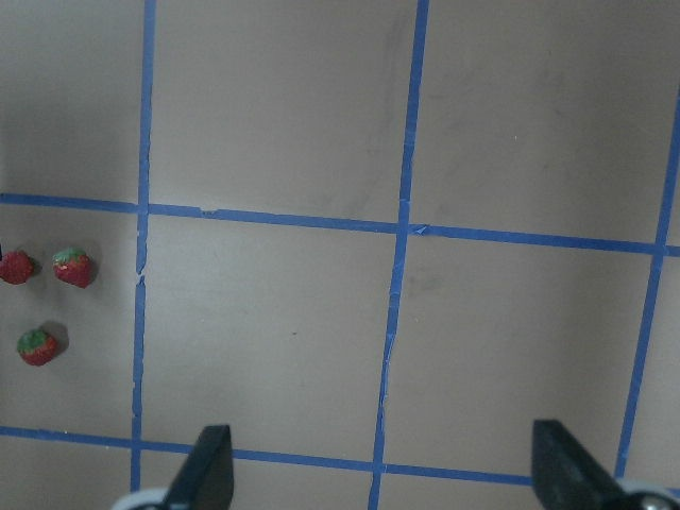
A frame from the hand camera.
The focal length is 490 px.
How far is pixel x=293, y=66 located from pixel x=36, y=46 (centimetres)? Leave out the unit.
23.7
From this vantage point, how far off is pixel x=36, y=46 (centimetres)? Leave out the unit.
44.8
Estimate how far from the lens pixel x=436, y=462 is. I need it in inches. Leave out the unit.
19.2
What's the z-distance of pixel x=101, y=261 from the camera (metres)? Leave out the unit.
0.473
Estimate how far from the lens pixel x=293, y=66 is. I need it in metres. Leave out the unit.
0.443
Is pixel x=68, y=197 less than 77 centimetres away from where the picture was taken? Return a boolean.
true
